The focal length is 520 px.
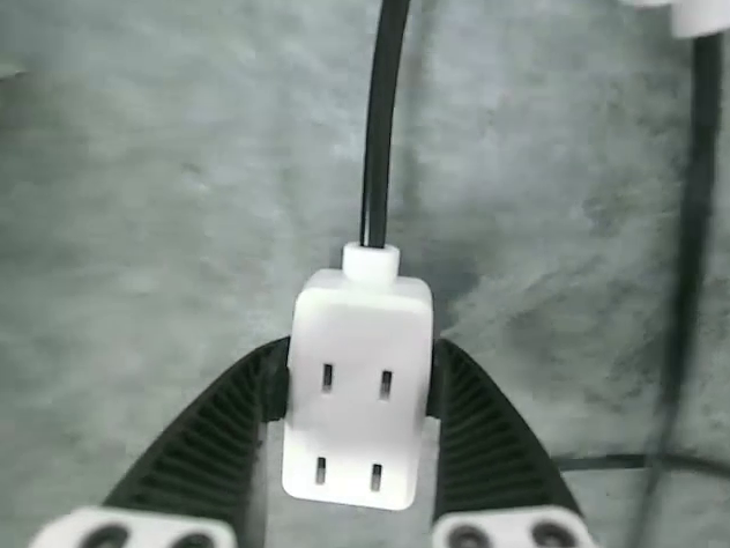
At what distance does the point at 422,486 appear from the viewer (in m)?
0.148

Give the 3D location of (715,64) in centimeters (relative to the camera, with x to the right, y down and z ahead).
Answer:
(7.9, -4.7, 11.5)

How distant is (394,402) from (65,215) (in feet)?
0.307

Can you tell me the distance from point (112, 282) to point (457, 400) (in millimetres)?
93

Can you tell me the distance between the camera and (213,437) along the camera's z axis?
9.3cm

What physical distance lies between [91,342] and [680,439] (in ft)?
0.530

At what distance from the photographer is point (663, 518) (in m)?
0.148

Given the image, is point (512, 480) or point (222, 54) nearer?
point (512, 480)

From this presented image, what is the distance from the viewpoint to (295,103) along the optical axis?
0.122 metres

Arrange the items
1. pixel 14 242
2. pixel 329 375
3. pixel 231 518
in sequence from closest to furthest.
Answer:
pixel 231 518
pixel 329 375
pixel 14 242

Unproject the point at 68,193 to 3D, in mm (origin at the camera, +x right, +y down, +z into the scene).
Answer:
(-73, -20, 130)

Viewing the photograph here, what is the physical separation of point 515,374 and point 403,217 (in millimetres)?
52

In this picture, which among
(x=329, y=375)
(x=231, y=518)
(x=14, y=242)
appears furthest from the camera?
(x=14, y=242)

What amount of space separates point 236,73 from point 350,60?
26mm

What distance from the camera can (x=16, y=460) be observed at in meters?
0.153

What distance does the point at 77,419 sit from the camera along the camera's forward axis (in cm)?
14.8

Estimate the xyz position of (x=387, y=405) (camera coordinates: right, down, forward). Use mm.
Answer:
(5, 28, 112)

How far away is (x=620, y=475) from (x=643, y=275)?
0.058 m

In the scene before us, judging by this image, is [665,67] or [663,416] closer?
[665,67]

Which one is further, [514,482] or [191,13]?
[191,13]

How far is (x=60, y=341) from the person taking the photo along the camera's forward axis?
0.465 ft

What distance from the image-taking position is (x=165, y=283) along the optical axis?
13.6 centimetres

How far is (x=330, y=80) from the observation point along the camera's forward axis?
0.394ft
